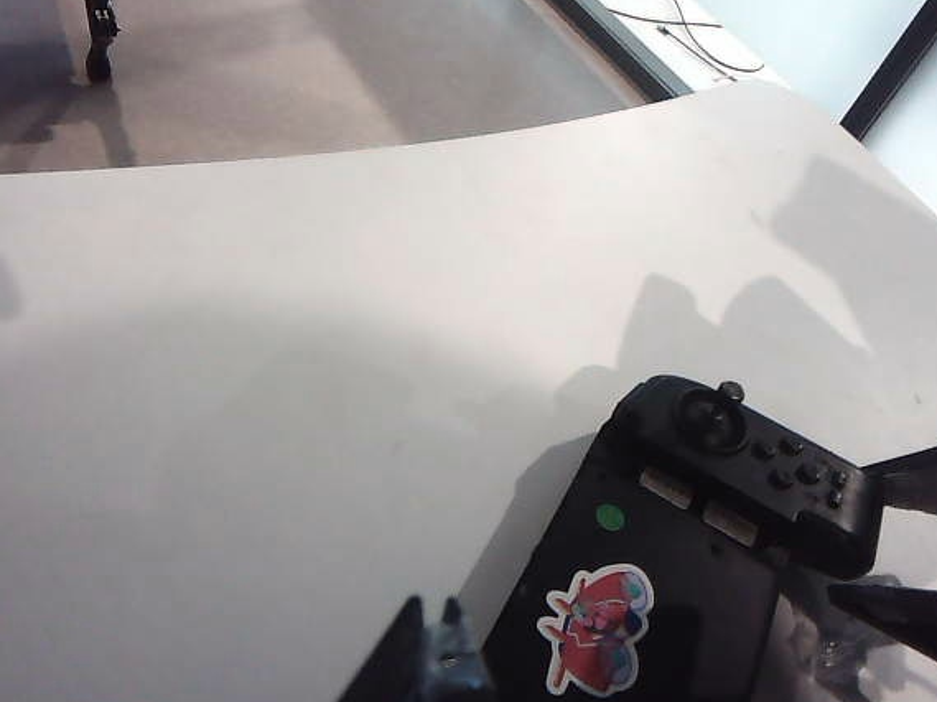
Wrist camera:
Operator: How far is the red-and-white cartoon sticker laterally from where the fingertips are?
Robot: 4 cm to the right, more or less.
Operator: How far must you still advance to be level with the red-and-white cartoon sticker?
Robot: Something like 10 cm.
